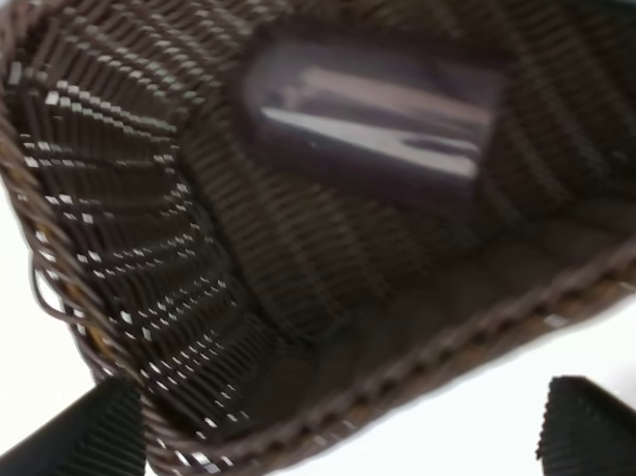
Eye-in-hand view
In terms of distance to the camera, between the point at (84,388) and the point at (51,17) the larger belongs to the point at (84,388).
The point at (58,368) and the wicker floor at (144,222) differ in depth, and the closer of them is the wicker floor at (144,222).
The point at (358,297) lies at roughly 29.1cm from the camera.
In camera coordinates, the point at (607,465) has a depth of 9.2cm.
In this photo, of the point at (526,399) and the point at (480,316), the more distant one is the point at (526,399).
